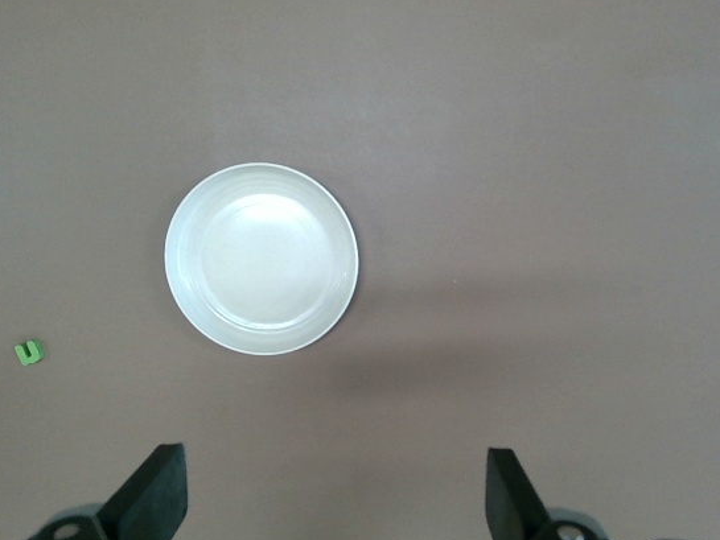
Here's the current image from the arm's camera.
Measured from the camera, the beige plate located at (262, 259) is 0.547 m away.
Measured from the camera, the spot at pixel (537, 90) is 0.518 m away.
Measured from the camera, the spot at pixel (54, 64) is 0.530 m away.
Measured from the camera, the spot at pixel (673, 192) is 0.527 m away.
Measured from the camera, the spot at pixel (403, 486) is 0.579 m away.
